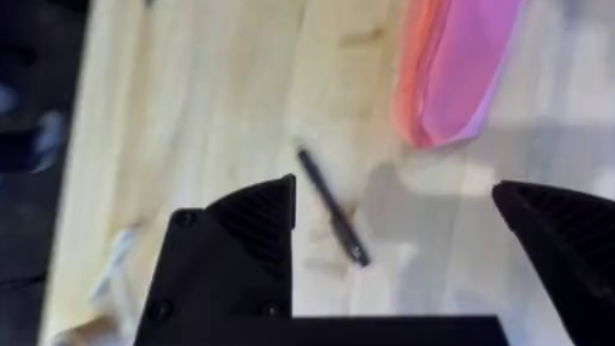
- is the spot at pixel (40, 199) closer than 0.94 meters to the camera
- No.
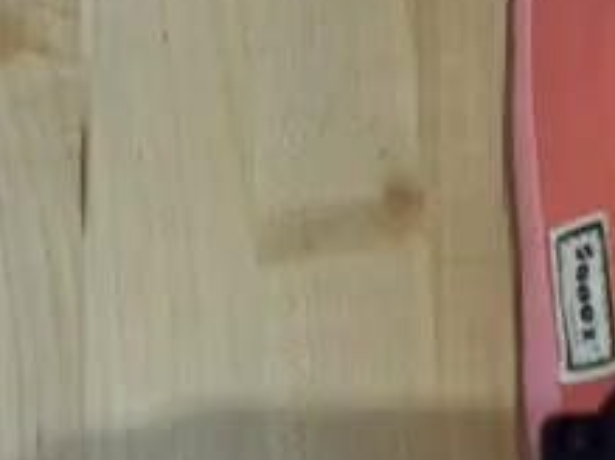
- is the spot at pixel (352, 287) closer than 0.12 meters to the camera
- No.
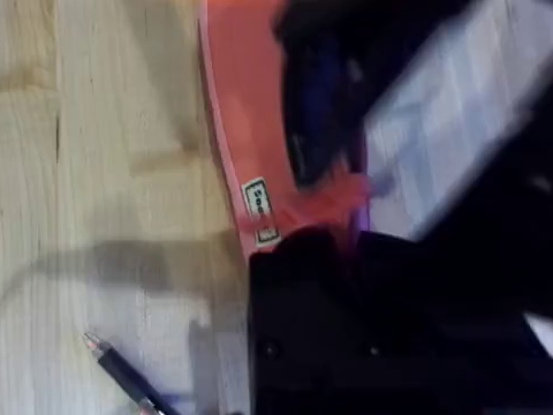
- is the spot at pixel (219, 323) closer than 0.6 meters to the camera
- Yes.
